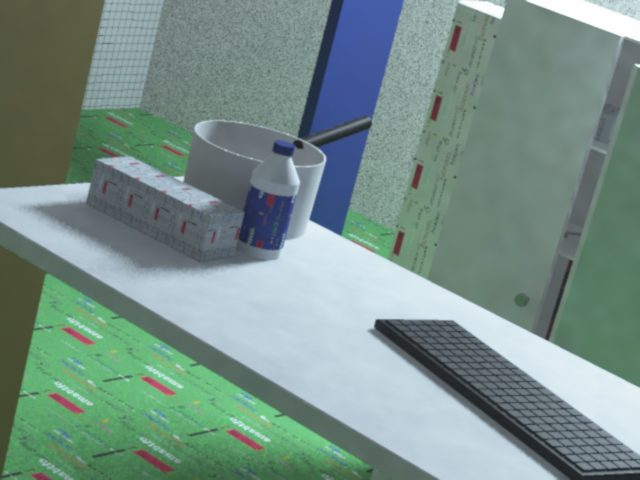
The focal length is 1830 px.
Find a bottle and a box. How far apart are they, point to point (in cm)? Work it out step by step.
Bottle: pixel (269, 204), depth ≈ 253.9 cm
Box: pixel (165, 208), depth ≈ 251.2 cm
Gap in the image plane ≈ 14.2 cm
Depth gap = 253.9 - 251.2 = 2.7 cm
Distance = √(gap in the image plane² + depth gap²) = √(14.2² + 2.7²) = 14.5 cm
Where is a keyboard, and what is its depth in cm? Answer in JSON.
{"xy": [514, 399], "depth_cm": 224.4}
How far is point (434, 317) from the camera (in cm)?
251.1
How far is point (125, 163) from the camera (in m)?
2.597
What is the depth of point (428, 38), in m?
5.616
